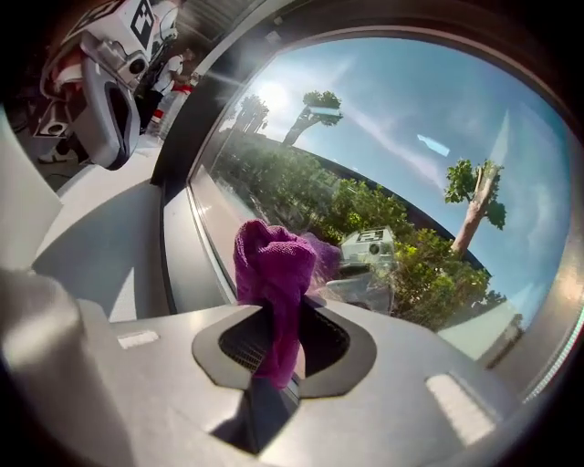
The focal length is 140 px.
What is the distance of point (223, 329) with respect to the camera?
0.164ft

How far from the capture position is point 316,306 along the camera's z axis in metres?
0.078

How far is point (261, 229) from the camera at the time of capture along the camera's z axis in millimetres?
103

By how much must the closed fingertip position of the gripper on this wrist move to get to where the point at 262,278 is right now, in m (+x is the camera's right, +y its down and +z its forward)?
(-0.013, -0.019, -0.013)

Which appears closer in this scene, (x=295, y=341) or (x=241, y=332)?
(x=241, y=332)

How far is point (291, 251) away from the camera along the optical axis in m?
0.097

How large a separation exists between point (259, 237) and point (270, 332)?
0.070m

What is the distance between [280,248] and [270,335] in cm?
6.4

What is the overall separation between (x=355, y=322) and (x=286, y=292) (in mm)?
48

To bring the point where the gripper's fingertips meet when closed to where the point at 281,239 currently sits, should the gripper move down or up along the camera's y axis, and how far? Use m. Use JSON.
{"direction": "up", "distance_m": 0.046}

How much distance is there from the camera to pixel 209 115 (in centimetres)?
32.2

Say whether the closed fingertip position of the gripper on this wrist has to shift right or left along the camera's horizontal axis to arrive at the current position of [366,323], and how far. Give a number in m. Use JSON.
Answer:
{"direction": "right", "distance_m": 0.043}

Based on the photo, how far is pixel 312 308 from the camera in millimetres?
78

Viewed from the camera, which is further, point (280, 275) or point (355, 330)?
point (280, 275)

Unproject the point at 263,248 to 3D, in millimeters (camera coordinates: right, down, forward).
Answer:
(-20, 14, 99)

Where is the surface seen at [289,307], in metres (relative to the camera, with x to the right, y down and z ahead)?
(0.000, 0.053, 0.087)

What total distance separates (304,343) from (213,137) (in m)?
0.554

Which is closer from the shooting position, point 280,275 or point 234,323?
point 234,323

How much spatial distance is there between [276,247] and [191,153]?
0.505m

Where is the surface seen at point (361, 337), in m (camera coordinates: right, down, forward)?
(0.030, 0.046, 0.046)

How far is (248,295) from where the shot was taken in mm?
93

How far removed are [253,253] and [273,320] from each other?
50 millimetres

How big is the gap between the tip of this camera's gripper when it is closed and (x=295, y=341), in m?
0.040

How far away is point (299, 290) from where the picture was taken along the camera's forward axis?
0.308ft

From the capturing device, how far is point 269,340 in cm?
8.4
